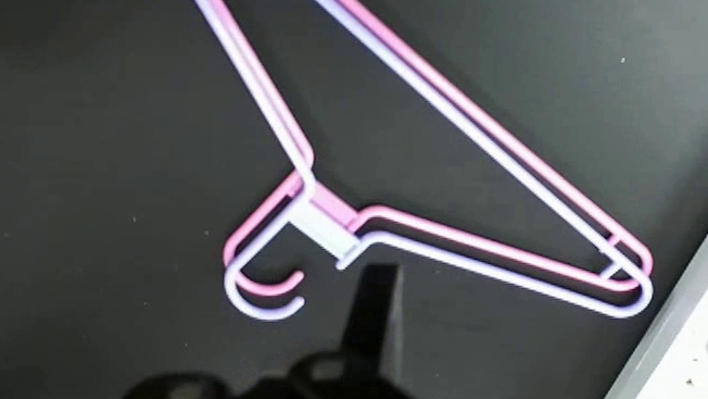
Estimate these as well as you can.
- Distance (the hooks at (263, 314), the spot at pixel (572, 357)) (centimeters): 21.6
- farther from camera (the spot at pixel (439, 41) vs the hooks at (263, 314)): hooks at (263, 314)
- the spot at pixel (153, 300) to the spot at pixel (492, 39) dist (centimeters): 28.9
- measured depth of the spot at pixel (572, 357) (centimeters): 54.6
